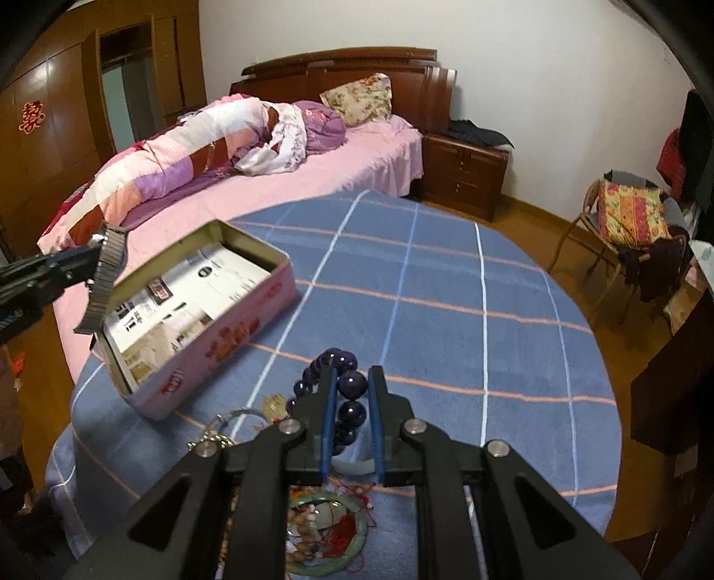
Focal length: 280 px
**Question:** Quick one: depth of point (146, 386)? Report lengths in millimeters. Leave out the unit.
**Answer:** 155

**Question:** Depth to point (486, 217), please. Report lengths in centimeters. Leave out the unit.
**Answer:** 149.5

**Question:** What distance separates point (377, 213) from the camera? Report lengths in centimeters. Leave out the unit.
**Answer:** 36.8

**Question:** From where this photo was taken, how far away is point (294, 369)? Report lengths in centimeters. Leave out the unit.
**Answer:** 22.0

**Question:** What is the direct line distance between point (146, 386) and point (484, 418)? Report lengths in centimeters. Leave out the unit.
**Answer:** 25.7

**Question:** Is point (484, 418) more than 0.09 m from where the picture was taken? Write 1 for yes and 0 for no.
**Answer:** 1

